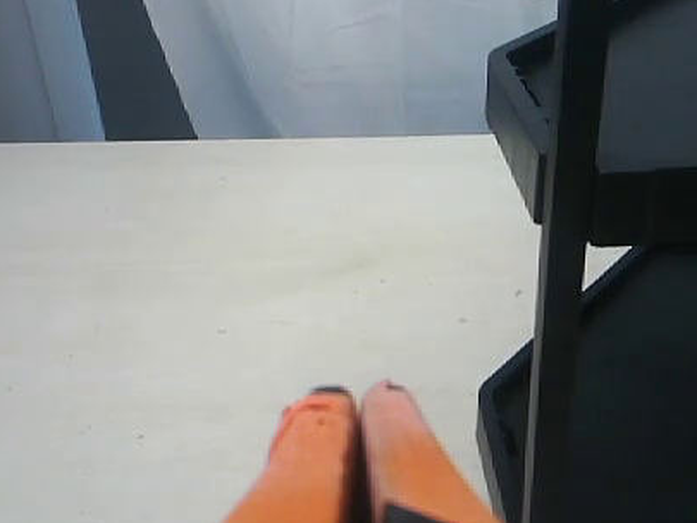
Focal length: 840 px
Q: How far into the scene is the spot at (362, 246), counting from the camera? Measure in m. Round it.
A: 0.56 m.
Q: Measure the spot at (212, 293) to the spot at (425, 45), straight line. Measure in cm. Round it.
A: 39 cm.
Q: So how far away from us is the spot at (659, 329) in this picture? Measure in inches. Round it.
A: 17 in.
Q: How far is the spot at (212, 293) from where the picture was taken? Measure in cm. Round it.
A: 52 cm.
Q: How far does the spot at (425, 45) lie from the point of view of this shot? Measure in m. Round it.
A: 0.80 m.
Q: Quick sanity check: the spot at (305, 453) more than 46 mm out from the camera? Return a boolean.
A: True
